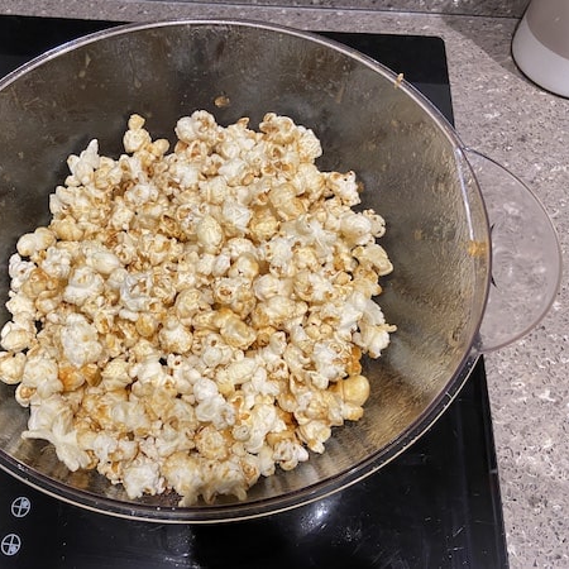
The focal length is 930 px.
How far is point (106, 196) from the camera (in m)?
0.588
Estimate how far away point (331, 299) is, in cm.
54.0
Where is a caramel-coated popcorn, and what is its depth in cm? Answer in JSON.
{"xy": [195, 309], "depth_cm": 53.4}
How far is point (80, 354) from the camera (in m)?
0.524
